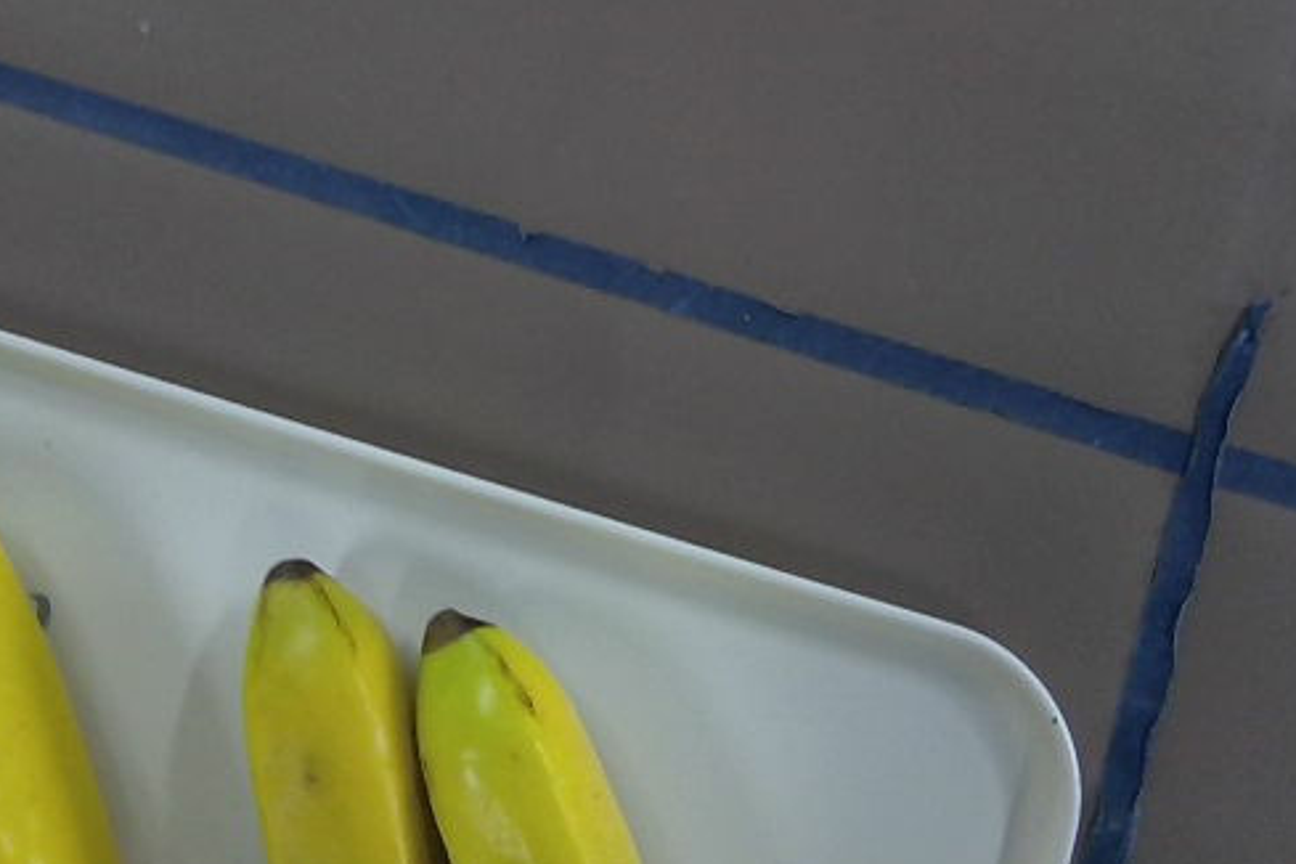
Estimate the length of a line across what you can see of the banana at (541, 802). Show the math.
Physical size ~ 3.5 cm
Edges: (444, 838), (606, 780)
Size in the image = sqrt((606 - 444)**2 + (838 - 780)**2) = 172 px
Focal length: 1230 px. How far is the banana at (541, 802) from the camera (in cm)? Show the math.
Depth = focal length * physical size / size in the image = 1230 * 3.5 / 172 = 25.0 cm
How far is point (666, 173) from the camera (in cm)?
29.9
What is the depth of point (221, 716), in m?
0.283
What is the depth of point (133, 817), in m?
0.281
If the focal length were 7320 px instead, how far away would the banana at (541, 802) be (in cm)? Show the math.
Depth = focal length * physical size / size in the image = 7320 * 3.5 / 172 = 149.0 cm
